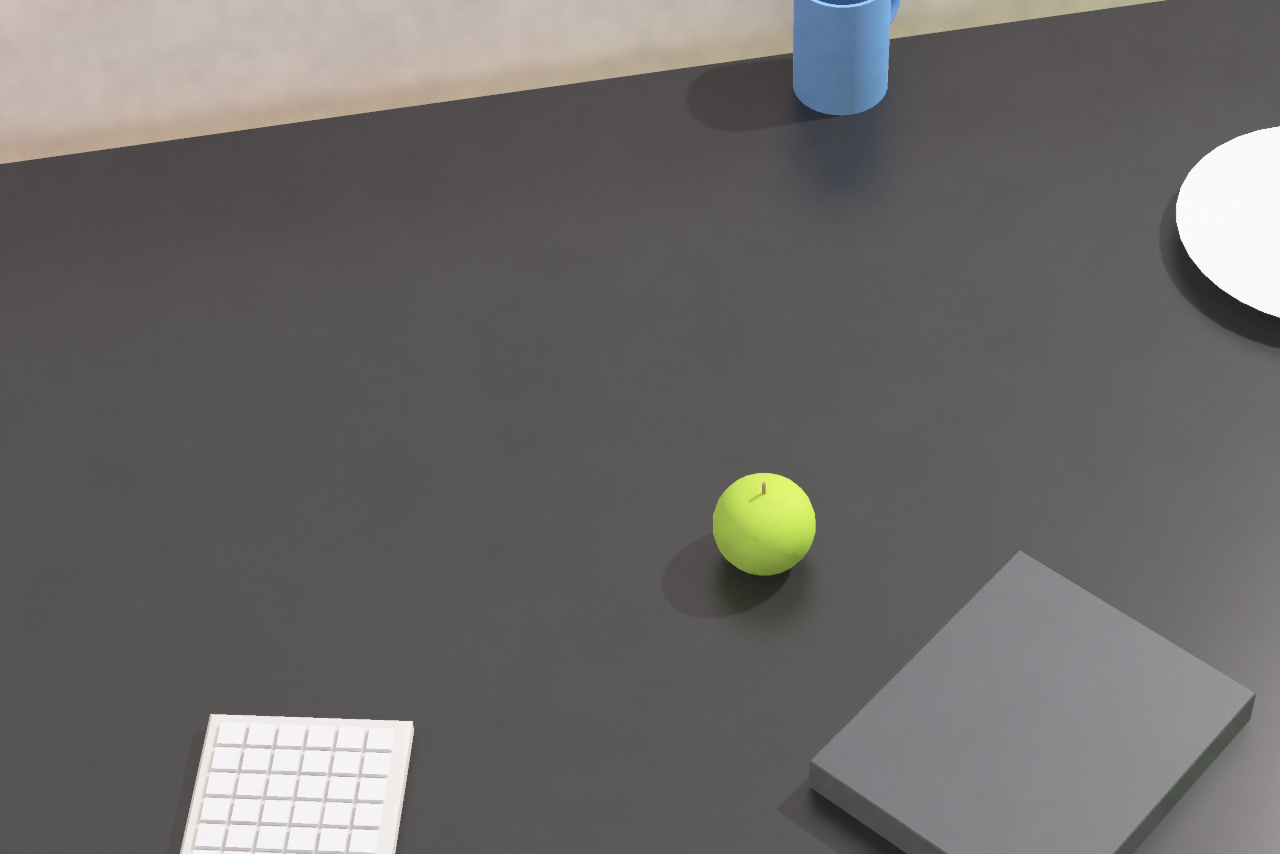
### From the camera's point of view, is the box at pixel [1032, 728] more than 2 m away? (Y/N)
N

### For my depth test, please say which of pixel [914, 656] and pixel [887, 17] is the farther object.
Pixel [887, 17]

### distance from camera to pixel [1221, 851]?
1.61 m

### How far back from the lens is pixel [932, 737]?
1.64 m

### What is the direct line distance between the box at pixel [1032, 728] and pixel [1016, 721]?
0.01 m

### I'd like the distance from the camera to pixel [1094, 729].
1.64 m

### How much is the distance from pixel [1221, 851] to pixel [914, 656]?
0.22 m

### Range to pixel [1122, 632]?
1.69 m

